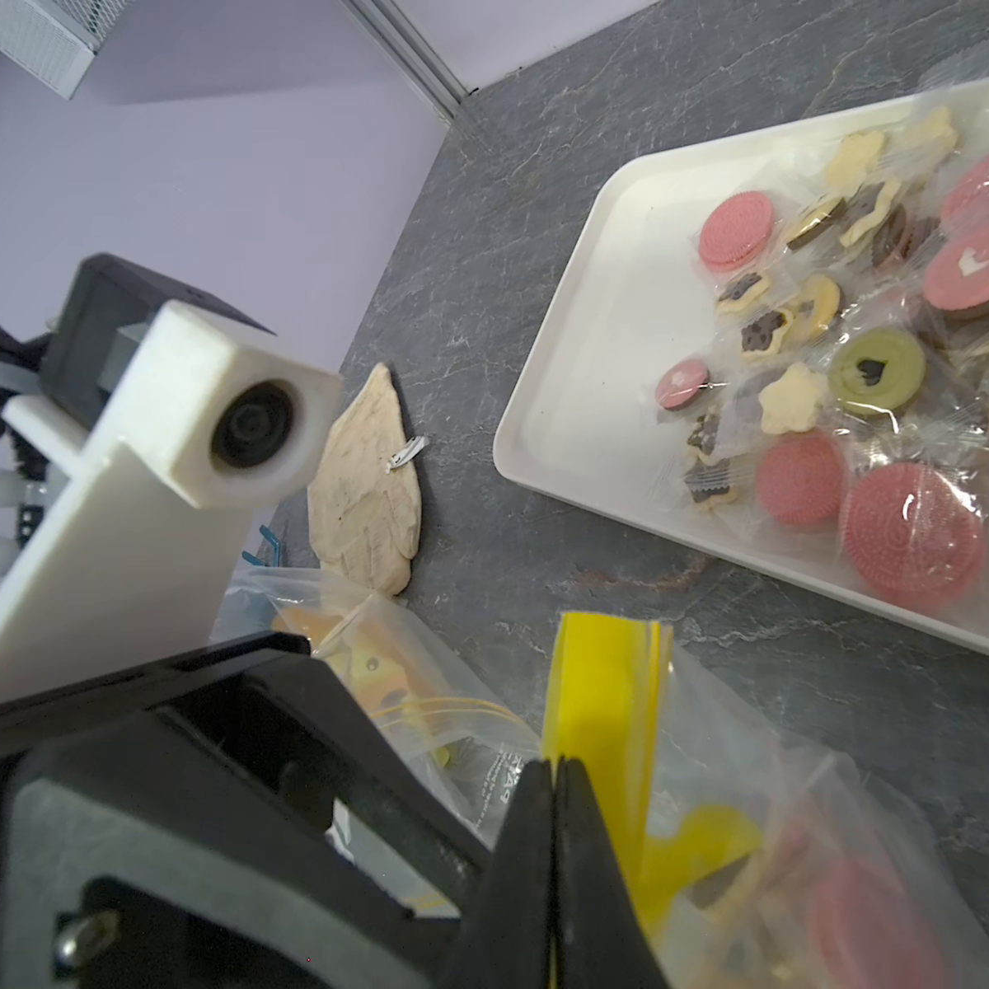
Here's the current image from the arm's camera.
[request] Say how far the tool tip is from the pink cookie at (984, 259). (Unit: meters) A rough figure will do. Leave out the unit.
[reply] 0.22
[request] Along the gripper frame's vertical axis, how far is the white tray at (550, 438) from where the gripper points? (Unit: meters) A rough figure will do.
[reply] down: 0.05
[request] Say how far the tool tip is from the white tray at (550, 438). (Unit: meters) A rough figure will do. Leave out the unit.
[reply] 0.28
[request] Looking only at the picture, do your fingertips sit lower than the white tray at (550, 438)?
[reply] yes
